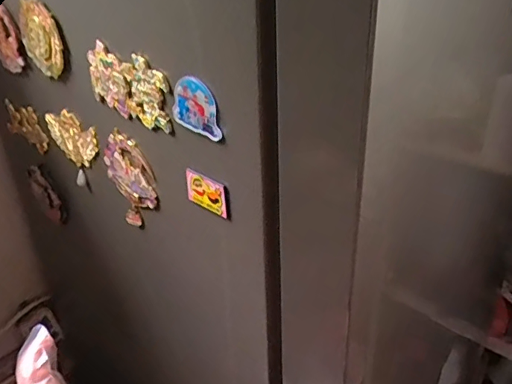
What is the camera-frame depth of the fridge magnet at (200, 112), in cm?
36.0
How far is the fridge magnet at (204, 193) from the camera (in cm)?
39.6
